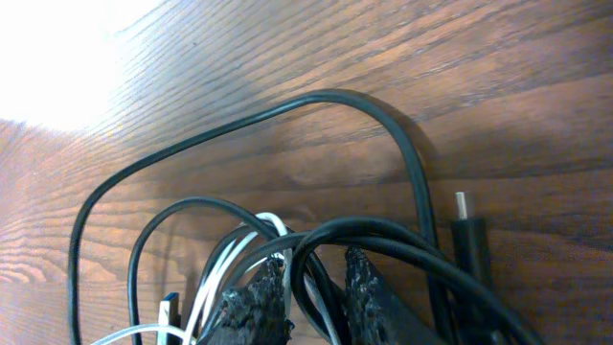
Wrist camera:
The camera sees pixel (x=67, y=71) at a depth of 37.6 cm.
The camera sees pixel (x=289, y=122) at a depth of 14.3 cm.
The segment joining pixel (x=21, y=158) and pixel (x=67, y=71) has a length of 18.7 cm.
